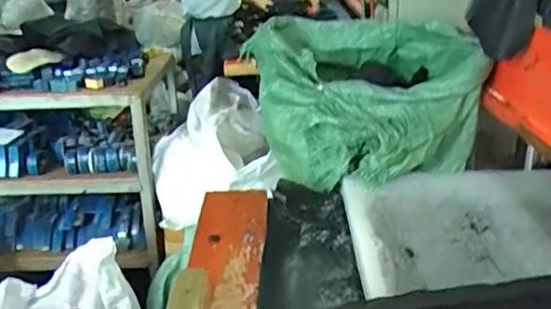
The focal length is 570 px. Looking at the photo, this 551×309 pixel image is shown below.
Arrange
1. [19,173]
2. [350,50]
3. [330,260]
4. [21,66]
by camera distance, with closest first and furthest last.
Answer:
[330,260]
[350,50]
[21,66]
[19,173]

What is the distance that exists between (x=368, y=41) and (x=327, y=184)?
0.31m

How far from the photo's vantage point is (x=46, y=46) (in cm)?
145.8

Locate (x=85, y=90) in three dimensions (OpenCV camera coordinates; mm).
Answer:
(-503, -169, 1510)

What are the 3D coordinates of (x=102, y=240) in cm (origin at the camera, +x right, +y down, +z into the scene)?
(-48.7, 24.3, 161.2)

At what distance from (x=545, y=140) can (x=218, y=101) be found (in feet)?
4.55

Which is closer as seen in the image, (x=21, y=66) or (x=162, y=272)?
(x=21, y=66)

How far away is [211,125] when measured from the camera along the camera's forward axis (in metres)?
1.81

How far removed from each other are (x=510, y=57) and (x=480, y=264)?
1.181ft

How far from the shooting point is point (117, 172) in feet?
5.80

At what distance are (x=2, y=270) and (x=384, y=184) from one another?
1386 millimetres

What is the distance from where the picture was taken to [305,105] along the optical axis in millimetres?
1082

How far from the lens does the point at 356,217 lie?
3.050 ft

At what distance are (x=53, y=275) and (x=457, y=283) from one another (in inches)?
54.94

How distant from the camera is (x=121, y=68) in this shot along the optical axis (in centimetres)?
177.5

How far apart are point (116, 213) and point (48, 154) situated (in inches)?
12.00

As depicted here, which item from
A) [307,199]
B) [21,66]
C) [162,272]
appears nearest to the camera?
[307,199]

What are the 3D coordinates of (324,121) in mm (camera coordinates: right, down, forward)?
(90, -61, 1054)

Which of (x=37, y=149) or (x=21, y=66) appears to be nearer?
(x=21, y=66)

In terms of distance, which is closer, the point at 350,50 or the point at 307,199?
the point at 307,199

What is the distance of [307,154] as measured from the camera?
3.554 ft

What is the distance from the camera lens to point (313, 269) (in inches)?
31.52

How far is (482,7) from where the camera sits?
93.6 centimetres
